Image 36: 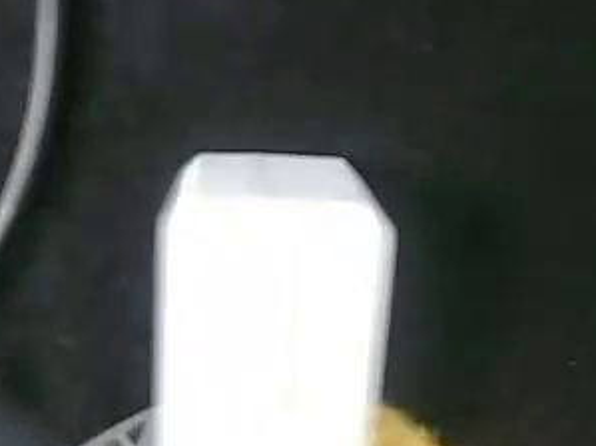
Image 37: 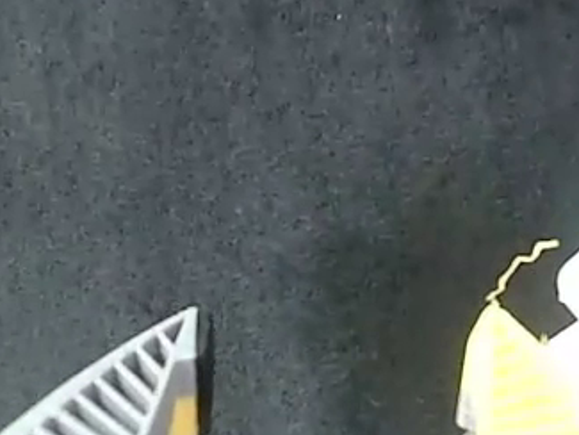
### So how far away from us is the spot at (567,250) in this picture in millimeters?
136

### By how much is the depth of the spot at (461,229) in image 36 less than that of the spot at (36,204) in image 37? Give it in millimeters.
32

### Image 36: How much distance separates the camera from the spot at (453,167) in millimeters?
128

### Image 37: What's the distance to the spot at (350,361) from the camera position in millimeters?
145

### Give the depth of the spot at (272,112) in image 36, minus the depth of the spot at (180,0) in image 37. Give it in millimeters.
-29

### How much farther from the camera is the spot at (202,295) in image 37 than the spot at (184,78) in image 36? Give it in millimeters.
28

